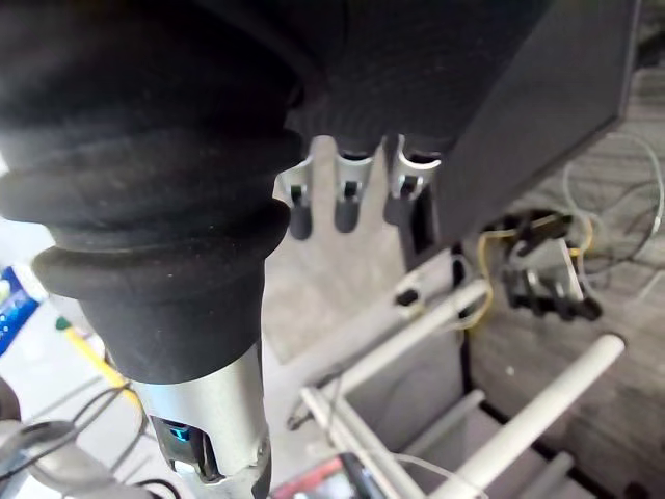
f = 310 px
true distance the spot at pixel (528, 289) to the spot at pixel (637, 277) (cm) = 23.1
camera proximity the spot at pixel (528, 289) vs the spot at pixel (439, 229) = spot at pixel (439, 229)
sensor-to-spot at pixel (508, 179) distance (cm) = 32.2
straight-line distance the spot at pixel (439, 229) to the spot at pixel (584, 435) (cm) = 120.4
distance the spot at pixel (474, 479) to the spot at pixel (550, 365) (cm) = 50.5
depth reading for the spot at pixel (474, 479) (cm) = 71.3
